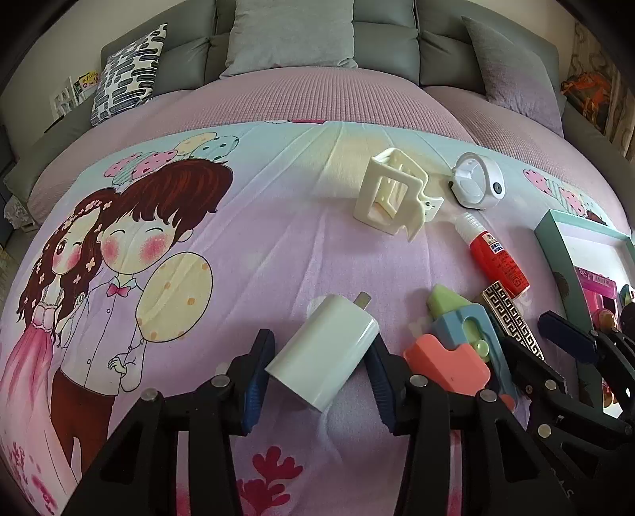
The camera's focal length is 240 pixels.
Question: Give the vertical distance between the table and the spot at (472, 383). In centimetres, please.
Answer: 1.7

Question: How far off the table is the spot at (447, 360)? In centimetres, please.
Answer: 1.6

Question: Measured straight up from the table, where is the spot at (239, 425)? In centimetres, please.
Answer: 4.5

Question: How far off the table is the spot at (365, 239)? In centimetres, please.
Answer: 0.0

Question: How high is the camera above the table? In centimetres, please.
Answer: 12.4

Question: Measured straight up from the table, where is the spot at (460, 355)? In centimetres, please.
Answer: 1.6

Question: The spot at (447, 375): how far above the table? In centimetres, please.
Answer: 1.7

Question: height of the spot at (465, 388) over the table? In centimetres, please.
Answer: 1.7

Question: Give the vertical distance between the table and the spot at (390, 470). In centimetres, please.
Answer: 0.0

